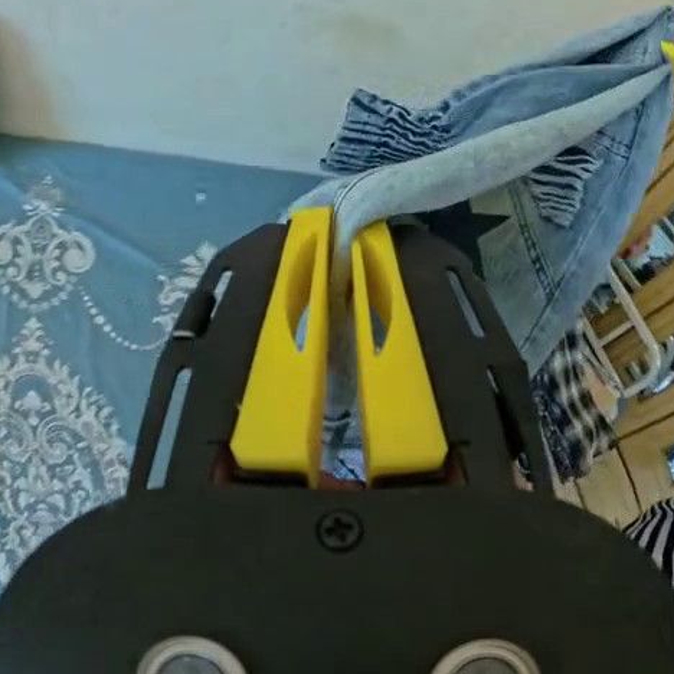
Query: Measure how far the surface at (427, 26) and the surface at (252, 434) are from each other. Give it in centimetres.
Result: 98.4 centimetres.
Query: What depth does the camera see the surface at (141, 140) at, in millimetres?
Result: 834 millimetres.
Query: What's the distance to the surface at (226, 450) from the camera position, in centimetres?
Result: 7.2 centimetres.
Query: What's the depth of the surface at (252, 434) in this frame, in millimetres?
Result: 72 millimetres.
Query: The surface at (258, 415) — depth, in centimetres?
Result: 7.4 centimetres.
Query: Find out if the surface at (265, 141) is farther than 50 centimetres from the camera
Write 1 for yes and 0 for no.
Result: 1
